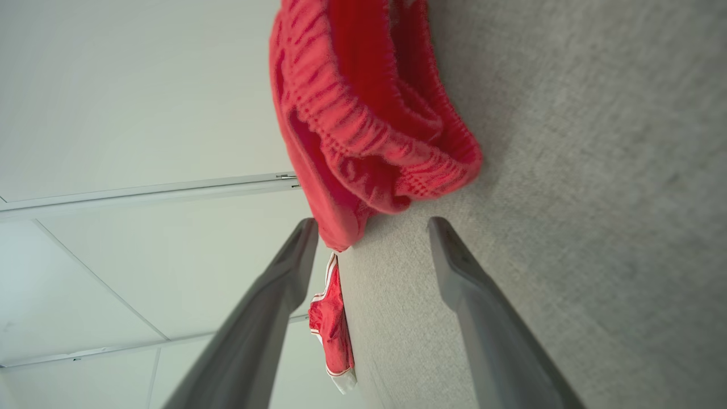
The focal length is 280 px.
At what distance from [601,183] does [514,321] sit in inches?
1.48

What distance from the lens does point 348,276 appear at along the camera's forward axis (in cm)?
37.1

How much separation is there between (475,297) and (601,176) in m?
0.041

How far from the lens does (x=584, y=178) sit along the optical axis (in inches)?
2.60

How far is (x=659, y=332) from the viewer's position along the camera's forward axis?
61mm

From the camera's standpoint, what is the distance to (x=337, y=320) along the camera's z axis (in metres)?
0.469

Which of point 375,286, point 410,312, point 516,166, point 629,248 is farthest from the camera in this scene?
point 375,286

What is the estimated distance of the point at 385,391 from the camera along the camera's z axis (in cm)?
32.3

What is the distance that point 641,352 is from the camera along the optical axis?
6.6 cm

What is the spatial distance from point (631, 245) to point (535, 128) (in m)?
0.035

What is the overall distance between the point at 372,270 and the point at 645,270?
203mm

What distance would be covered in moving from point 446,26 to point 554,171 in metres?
0.063

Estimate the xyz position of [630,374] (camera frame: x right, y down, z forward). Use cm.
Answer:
(7.1, 4.5, 7.0)

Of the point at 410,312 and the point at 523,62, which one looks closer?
the point at 523,62

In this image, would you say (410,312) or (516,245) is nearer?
(516,245)

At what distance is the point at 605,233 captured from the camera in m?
0.065

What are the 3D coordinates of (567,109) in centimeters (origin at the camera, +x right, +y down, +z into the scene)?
(4.9, -2.2, 6.5)

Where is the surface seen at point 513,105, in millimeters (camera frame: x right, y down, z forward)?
(42, -27, 78)

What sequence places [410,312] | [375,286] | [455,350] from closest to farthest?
[455,350]
[410,312]
[375,286]

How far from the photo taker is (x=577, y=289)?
0.076 meters

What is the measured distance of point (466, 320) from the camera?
7.2 centimetres

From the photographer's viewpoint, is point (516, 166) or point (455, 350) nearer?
point (516, 166)

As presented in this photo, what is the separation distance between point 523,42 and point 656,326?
75 mm
